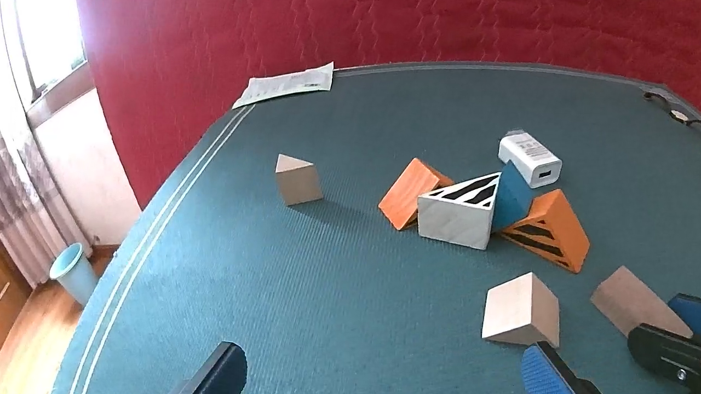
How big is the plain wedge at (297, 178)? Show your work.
Physical size ~ 3.3 cm
Endpoints: (292, 156), (303, 203)
Size in the image = sqrt((303 - 292)**2 + (203 - 156)**2) = 48 px
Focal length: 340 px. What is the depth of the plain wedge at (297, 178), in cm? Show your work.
Distance = focal length * physical size / size in the image = 340 * 3.3 / 48 = 23.4 cm
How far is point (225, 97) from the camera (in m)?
0.547
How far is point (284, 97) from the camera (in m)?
0.422
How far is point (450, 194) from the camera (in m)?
0.177
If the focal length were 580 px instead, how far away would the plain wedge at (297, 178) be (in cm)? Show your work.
Distance = focal length * physical size / size in the image = 580 * 3.3 / 48 = 39.9 cm
